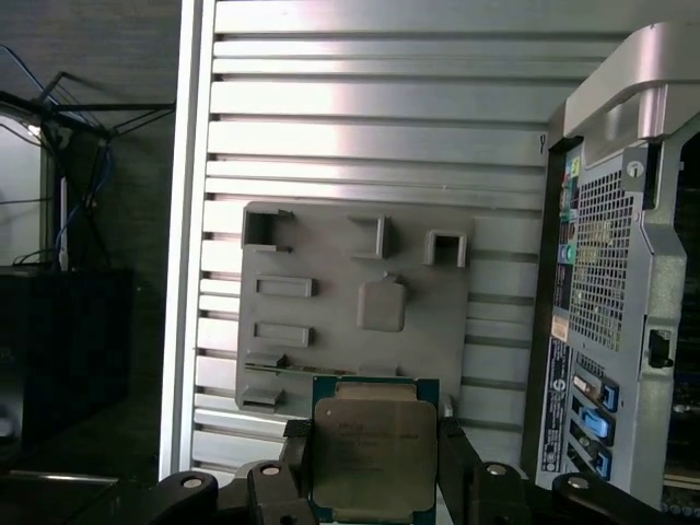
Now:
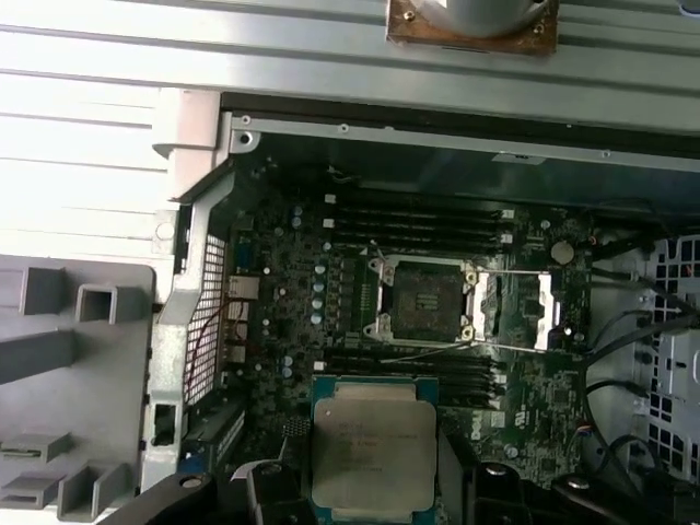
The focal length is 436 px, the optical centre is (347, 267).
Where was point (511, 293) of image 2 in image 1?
out of view
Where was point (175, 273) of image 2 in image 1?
[644, 209]
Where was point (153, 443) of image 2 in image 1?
[649, 363]
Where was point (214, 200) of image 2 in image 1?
[686, 137]
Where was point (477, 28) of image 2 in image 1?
out of view
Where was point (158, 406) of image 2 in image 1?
[652, 331]
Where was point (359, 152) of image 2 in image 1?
out of view
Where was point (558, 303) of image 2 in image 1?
out of view
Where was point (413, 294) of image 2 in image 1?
out of view
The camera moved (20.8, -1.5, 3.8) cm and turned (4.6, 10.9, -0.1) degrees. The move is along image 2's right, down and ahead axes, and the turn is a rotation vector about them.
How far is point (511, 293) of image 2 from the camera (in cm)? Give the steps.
In image 1: out of view, so can't triangulate
Estimated depth ≈ 37.1 cm
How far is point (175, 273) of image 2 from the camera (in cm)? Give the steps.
In image 1: (644, 209)
Lens distortion: small
Corrected for the turn = (644, 209) rotated by (-4.6, -10.9, 0.1) degrees = (534, 249)
Disparity in x = 534 − 175 = 359 px
Pixels from centre = 534 − 347 = 187 px
Depth = (focal length × move right − pixels from centre × move ahead) / disparity = (436 × 20.8 − 187 × 3.8) / 359 = (9068.8 − 710.6) / 359 = 8358.2 / 359 = 23.3 cm
